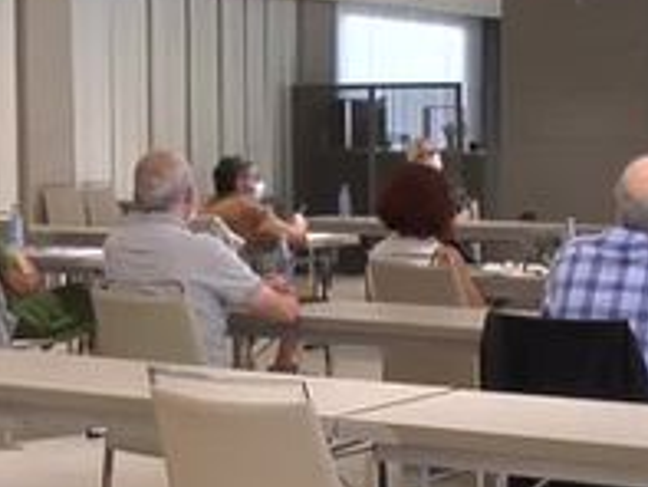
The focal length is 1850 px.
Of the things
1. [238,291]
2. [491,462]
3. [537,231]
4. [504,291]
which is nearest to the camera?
[491,462]

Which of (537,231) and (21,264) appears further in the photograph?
(537,231)

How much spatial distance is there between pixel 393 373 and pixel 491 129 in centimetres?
1401

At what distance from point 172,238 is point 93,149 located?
924 cm

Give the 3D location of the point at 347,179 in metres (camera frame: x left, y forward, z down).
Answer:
(-0.20, 15.86, -0.54)

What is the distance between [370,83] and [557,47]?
6.34m

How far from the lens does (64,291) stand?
6.74 metres

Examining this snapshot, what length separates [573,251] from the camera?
12.9 ft

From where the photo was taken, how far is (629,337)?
361 cm

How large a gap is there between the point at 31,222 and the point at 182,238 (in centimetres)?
841

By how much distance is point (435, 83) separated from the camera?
54.6ft

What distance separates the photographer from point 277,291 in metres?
5.11

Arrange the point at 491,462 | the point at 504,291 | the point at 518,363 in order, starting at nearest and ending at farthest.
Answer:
the point at 491,462, the point at 518,363, the point at 504,291

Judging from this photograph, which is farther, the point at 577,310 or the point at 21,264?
the point at 21,264

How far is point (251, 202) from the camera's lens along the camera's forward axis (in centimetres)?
828

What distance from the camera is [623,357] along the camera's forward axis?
3618 mm

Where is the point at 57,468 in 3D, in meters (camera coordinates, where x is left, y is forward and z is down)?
(0.92, 6.55, 0.78)

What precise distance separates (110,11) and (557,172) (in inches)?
195

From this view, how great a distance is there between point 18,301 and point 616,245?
3.51m

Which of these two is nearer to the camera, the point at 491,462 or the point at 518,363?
the point at 491,462

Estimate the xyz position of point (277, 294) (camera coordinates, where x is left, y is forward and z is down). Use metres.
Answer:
(0.12, 4.99, 0.14)

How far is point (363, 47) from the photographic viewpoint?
17140 millimetres

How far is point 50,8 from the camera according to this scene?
13534mm
